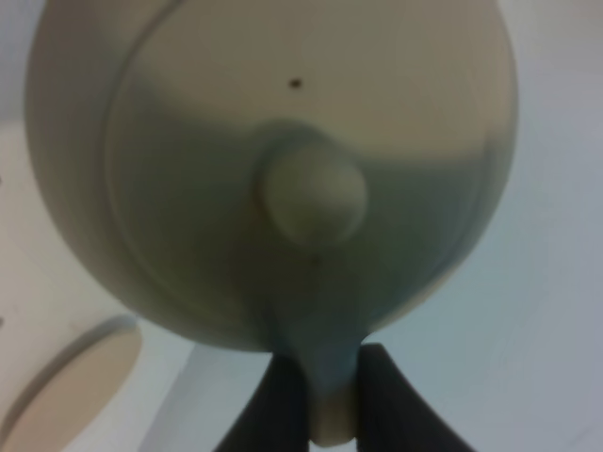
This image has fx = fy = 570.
Prompt: How far from the camera would you say the spot at (558, 368) is?
Response: 47.8 cm

Prompt: The spot at (52, 283): less than 20 cm from camera?
Response: No

Prompt: I need to know which is nearer the camera, the spot at (72, 249) or the spot at (86, 282).
Response: The spot at (72, 249)

Prompt: Estimate the distance between the camera and the spot at (506, 380).
Response: 50.5 cm

Prompt: What's the distance to the spot at (37, 298) from the camera position?
Response: 27.5 cm

Prompt: Camera distance of the spot at (576, 32)?
Response: 39.1 cm

Prompt: From the spot at (86, 282), how far is the spot at (576, 32)?
Response: 35.0 cm

